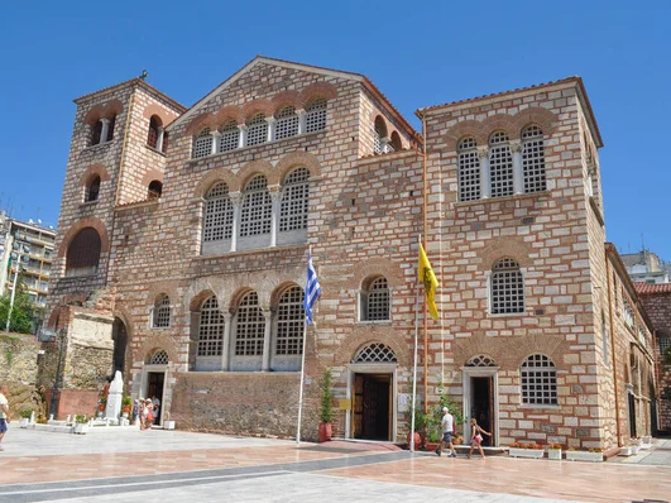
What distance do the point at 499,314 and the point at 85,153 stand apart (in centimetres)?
2176

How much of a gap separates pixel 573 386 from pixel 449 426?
11.3ft

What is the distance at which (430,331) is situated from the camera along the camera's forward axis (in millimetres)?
18112

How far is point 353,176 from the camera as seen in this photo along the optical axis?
2088cm

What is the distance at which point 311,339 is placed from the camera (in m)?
20.2

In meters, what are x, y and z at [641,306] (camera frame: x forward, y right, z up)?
(33.14, 16.85, -3.03)

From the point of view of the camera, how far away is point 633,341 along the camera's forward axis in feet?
89.1

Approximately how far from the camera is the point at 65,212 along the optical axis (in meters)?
28.8

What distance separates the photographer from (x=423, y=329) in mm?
18112

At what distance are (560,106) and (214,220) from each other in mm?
13406

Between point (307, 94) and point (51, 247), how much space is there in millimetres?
66058

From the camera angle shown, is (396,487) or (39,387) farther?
(39,387)

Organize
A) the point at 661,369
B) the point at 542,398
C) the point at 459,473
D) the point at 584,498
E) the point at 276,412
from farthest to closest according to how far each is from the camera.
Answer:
the point at 661,369
the point at 276,412
the point at 542,398
the point at 459,473
the point at 584,498

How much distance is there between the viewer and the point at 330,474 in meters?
11.2

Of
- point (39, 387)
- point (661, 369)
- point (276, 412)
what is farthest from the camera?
point (661, 369)

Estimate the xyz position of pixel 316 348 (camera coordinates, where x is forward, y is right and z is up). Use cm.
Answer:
(2000, -63, -322)

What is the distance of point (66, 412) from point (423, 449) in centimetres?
1355

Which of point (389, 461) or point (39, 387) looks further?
point (39, 387)

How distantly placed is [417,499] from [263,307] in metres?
13.7

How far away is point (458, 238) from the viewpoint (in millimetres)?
18519

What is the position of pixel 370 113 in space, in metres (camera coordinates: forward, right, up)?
(22.28, 1.31, 5.13)

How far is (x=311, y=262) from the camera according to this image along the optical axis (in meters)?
19.6

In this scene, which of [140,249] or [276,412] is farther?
[140,249]
